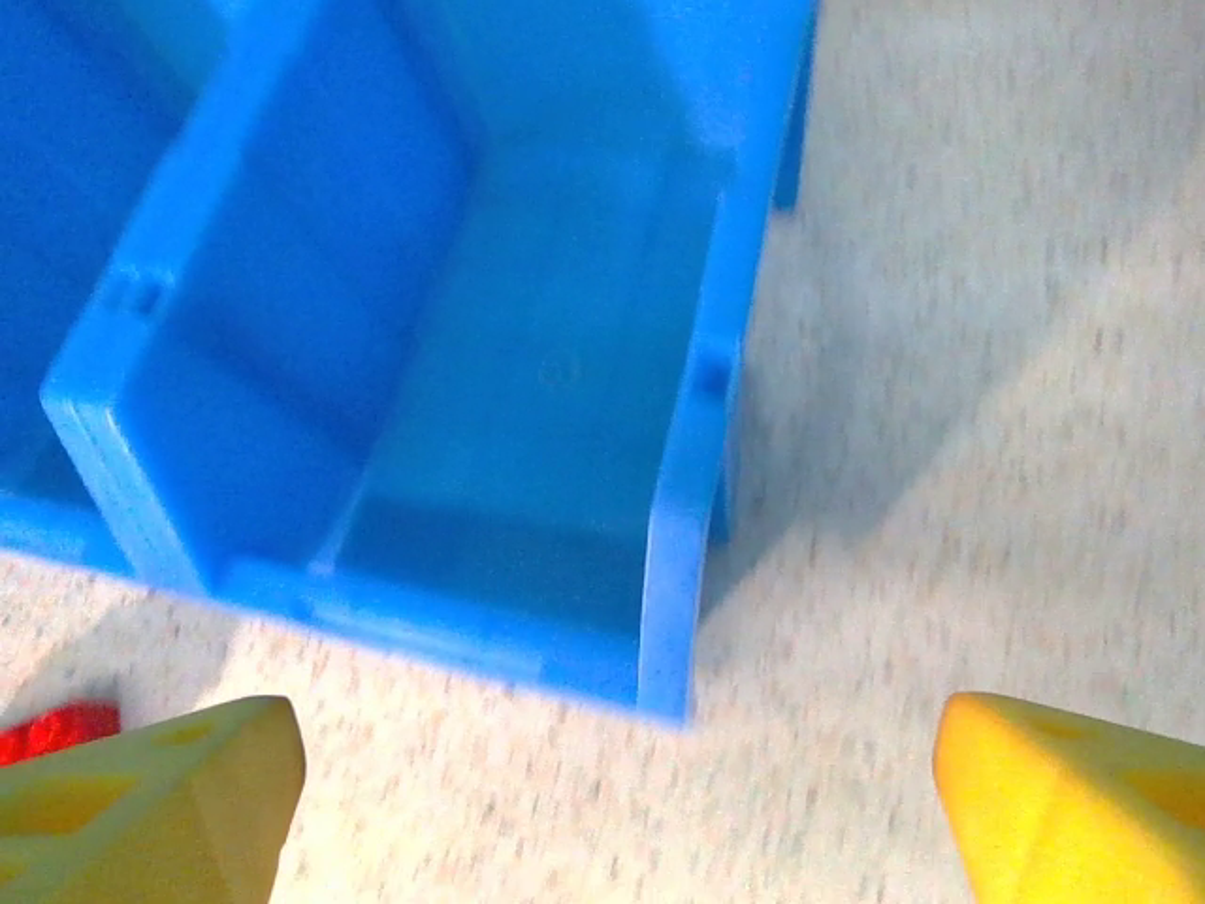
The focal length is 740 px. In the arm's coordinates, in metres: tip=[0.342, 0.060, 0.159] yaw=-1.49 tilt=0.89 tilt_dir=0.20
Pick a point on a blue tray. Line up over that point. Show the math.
Blue tray: at (390, 387)
Going straight down, the gripper lands at: (689, 766)
Error right in the picture ≈ -0.105 m
Error up in the picture ≈ 0.134 m
Picture right, in the arm's axes = (cos(yaw), sin(yaw)) = (cos(-1.49), sin(-1.49)) = (0.081, -0.997)
Picture up, in the arm's axes = (-sin(yaw), cos(yaw)) = (0.997, 0.081)
Move = error right × picture right + error up × picture up = -0.105 × (0.081, -0.997) + 0.134 × (0.997, 0.081) = (0.125, 0.116) m
Target = tip + move = (0.342, 0.060) + (0.125, 0.116) = (0.467, 0.176) m
Length of the move = √(0.125² + 0.116²) = 0.171 m
Lined up before moving (within 0.02 m)? 0.171 ≥ 0.02, so no
